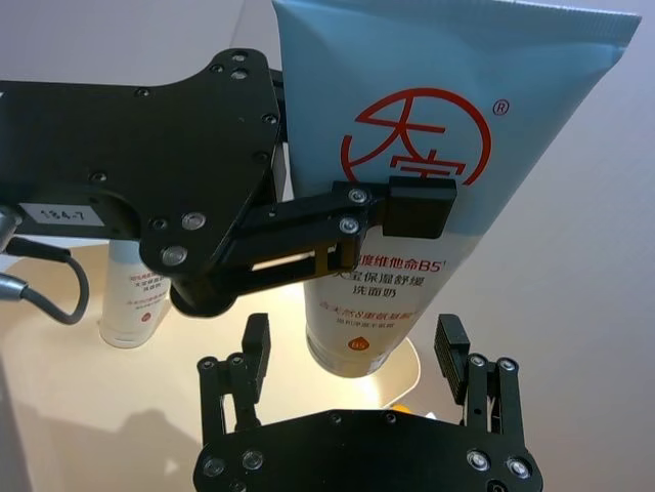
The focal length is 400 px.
[request] If you measured straight from the held tube located at (415, 132) to the point at (150, 276) with a ruler, what would you get? [millimetres] Roughly is fine. Digits only.
[reply] 291
[request] quick q: the point at (213, 230) farther from cam than the point at (460, 35)? True or false?
[reply] True.
[request] What distance is the point at (324, 418) from the camera at? [millimetres] Roughly is fine. Digits only.
[reply] 103
[request] Compare the depth of the point at (150, 276) and the held tube located at (415, 132); which is closer to the camera?
[reply] held tube located at (415, 132)
[request] The point at (303, 218): more than 300 mm from the lens or not? True or false?
[reply] False.
[request] In this picture, how far from the camera is the point at (190, 190)? [millimetres] Roughly is fine. Digits only.
[reply] 108
